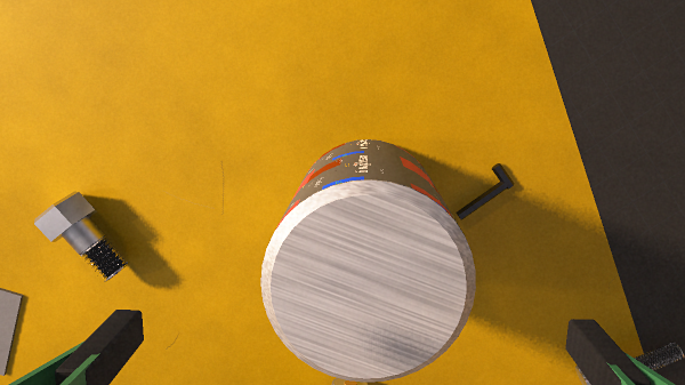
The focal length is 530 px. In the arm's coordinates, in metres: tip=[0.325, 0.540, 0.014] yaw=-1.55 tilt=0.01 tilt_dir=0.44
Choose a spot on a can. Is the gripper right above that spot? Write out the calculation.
Can: at (368, 266)
Going straight down, the gripper lands at: (358, 270)
Gap right in the picture ≈ 0.003 m
Gap up in the picture ≈ 0.001 m
Picture right, in the arm's axes = (cos(yaw), sin(yaw)) = (cos(-1.55), sin(-1.55)) = (0.021, -1.000)
Picture up, in the arm's axes = (-sin(yaw), cos(yaw)) = (1.000, 0.021)
Move = gap right × picture right + gap up × picture up = 0.003 × (0.021, -1.000) + 0.001 × (1.000, 0.021) = (0.001, -0.003) m
New position = tip + move = (0.325, 0.540) + (0.001, -0.003) = (0.326, 0.537) m
Distance to move = √(0.001² + (-0.003)²) = 0.003 m
Lined up (within 0.02 m)? 0.003 < 0.02, so yes
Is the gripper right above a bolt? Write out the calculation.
Bolt: at (80, 233)
Going straight down, the gripper lands at: (358, 270)
Gap right in the picture ≈ -0.142 m
Gap up in the picture ≈ -0.020 m (measured in the arm's xy plane; from this camera angle, the point appears above the landing spot)
Picture right, in the arm's axes = (cos(yaw), sin(yaw)) = (cos(-1.55), sin(-1.55)) = (0.021, -1.000)
Picture up, in the arm's axes = (-sin(yaw), cos(yaw)) = (1.000, 0.021)
Move = gap right × picture right + gap up × picture up = -0.142 × (0.021, -1.000) + (-0.020) × (1.000, 0.021) = (-0.023, 0.142) m
New position = tip + move = (0.325, 0.540) + (-0.023, 0.142) = (0.302, 0.682) m
Distance to move = √((-0.023)² + 0.142²) = 0.144 m
Lined up (within 0.02 m)? 0.144 ≥ 0.02, so no
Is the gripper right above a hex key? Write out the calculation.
Hex key: at (489, 193)
Going straight down, the gripper lands at: (358, 270)
Gap right in the picture ≈ 0.067 m
Gap up in the picture ≈ 0.003 m
Picture right, in the arm's axes = (cos(yaw), sin(yaw)) = (cos(-1.55), sin(-1.55)) = (0.021, -1.000)
Picture up, in the arm's axes = (-sin(yaw), cos(yaw)) = (1.000, 0.021)
Move = gap right × picture right + gap up × picture up = 0.067 × (0.021, -1.000) + 0.003 × (1.000, 0.021) = (0.004, -0.067) m
New position = tip + move = (0.325, 0.540) + (0.004, -0.067) = (0.329, 0.473) m
Distance to move = √(0.004² + (-0.067)²) = 0.067 m
Lined up (within 0.02 m)? 0.067 ≥ 0.02, so no
